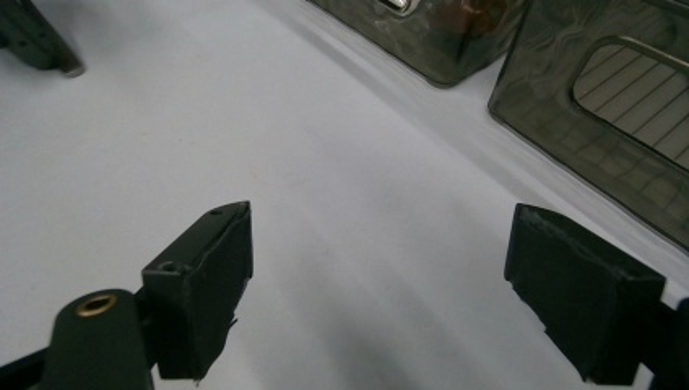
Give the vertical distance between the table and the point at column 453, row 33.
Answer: 1.3 inches.
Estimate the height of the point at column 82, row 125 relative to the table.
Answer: 0.0 inches.
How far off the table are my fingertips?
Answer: 1.5 inches.
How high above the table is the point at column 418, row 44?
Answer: 0.7 inches.
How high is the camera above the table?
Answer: 5.3 inches.
